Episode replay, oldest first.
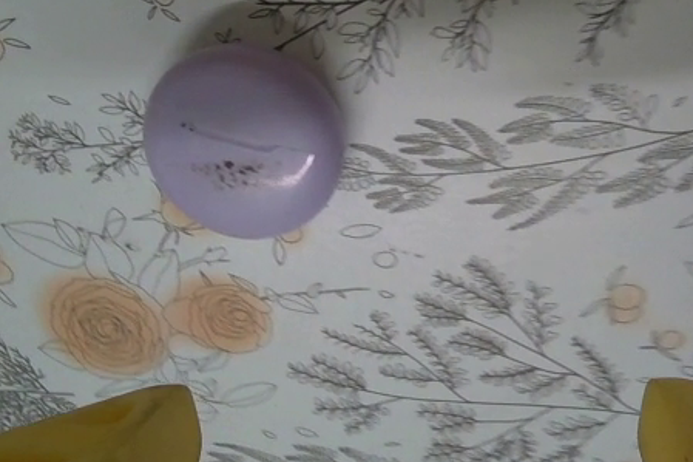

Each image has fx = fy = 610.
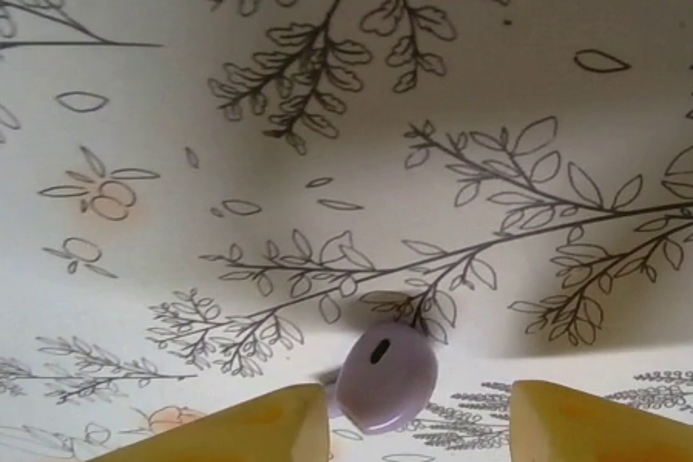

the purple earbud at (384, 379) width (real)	0.017 metres
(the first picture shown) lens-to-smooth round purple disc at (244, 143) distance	0.138 metres
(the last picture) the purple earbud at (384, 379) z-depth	0.088 metres
